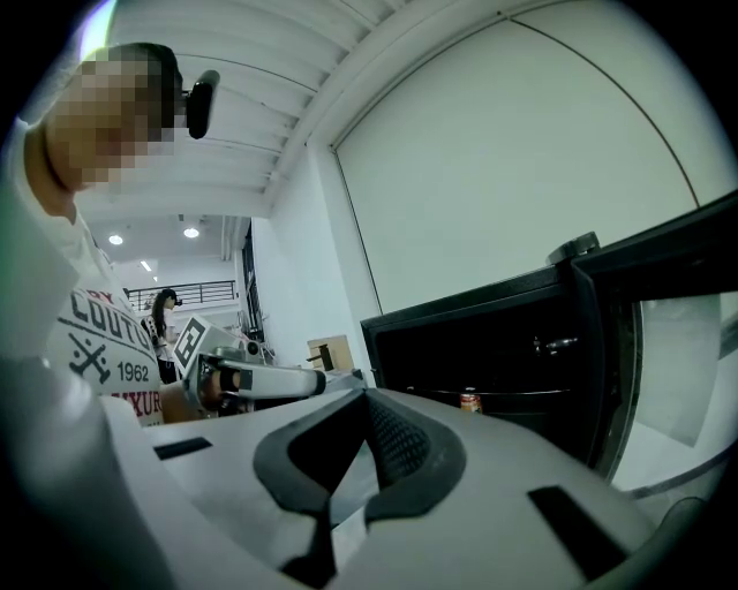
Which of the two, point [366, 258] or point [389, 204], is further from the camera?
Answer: Point [366, 258]
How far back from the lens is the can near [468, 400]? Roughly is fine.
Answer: 0.39 m
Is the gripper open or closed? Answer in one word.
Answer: Closed
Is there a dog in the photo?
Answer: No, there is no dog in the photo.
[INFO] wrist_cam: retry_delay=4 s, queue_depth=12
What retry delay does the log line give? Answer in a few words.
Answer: 4 s
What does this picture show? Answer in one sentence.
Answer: A fisheye view from a gripper in a white room shows a person in a white printed shirt on the left, another person in the background, and an open dark cabinet-like unit with a small can in it on the right.
